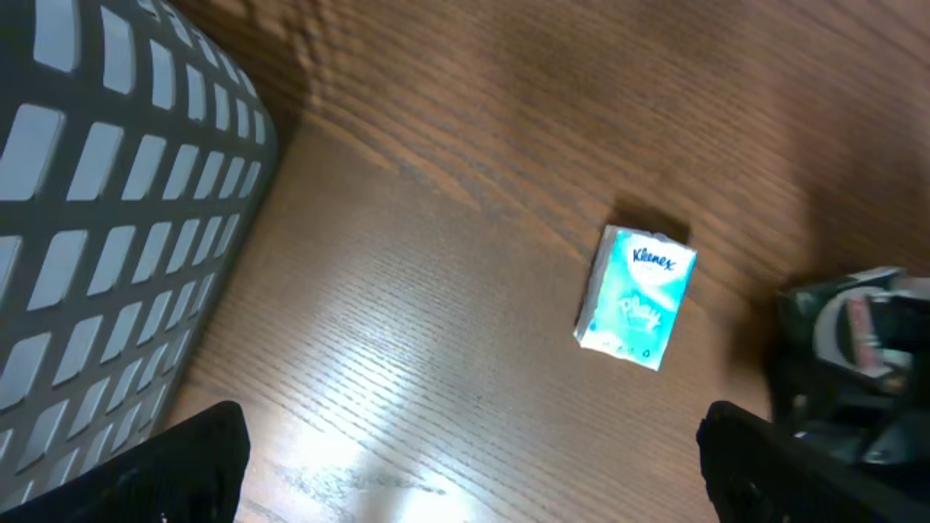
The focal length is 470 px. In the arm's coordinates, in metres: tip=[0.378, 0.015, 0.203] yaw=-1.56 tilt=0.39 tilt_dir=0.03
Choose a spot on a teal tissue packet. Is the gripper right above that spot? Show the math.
Teal tissue packet: pixel (644, 263)
Where the gripper would land: (470, 291)
Gap right in the image ≈ 0.100 m
Gap up in the image ≈ 0.022 m
Image right, in the arm's axes = (cos(yaw), sin(yaw)) = (cos(-1.56), sin(-1.56)) = (0.011, -1.000)
Image up, in the arm's axes = (-sin(yaw), cos(yaw)) = (1.000, 0.011)
Move = gap right × image right + gap up × image up = 0.100 × (0.011, -1.000) + 0.022 × (1.000, 0.011) = (0.023, -0.100) m
New position = tip + move = (0.378, 0.015) + (0.023, -0.100) = (0.401, -0.085) m
Distance to move = √(0.023² + (-0.100)²) = 0.103 m
Lined up (within 0.02 m)? 0.103 ≥ 0.02, so no
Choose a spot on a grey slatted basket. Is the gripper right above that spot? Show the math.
Grey slatted basket: pixel (140, 144)
Where the gripper would land: (470, 291)
Gap right in the image ≈ -0.109 m
Gap up in the image ≈ 0.068 m
Image right, in the arm's axes = (cos(yaw), sin(yaw)) = (cos(-1.56), sin(-1.56)) = (0.011, -1.000)
Image up, in the arm's axes = (-sin(yaw), cos(yaw)) = (1.000, 0.011)
Move = gap right × image right + gap up × image up = -0.109 × (0.011, -1.000) + 0.068 × (1.000, 0.011) = (0.067, 0.110) m
New position = tip + move = (0.378, 0.015) + (0.067, 0.110) = (0.445, 0.125) m
Distance to move = √(0.067² + 0.110²) = 0.129 m
Lined up (within 0.02 m)? 0.129 ≥ 0.02, so no
